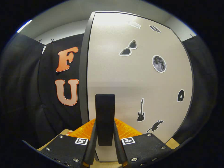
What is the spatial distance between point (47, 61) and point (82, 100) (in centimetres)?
72.8

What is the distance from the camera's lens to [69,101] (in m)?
0.534

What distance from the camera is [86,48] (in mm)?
165

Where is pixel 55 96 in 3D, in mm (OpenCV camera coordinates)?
(-485, 115, 521)

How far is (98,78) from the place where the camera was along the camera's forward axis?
0.168 meters

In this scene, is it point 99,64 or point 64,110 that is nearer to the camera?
point 99,64

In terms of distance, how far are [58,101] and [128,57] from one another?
0.653 meters

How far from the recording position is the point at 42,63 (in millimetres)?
509

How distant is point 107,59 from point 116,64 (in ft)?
0.084

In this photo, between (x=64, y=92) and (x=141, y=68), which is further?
(x=64, y=92)

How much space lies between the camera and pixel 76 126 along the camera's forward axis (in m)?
0.524

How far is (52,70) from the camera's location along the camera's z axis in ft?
1.718

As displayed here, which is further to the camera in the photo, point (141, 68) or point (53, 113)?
point (53, 113)

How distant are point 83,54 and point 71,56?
50.0 centimetres

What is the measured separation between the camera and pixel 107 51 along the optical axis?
0.172m

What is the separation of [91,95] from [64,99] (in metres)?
0.514

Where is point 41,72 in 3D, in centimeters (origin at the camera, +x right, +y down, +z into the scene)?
(-69.0, -14.0, 50.7)

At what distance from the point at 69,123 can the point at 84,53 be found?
67.8 cm

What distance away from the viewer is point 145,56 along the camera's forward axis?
0.573 feet

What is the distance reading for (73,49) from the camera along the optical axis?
542 millimetres

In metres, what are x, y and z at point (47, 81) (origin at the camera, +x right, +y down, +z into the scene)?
(-0.581, -0.034, 0.516)
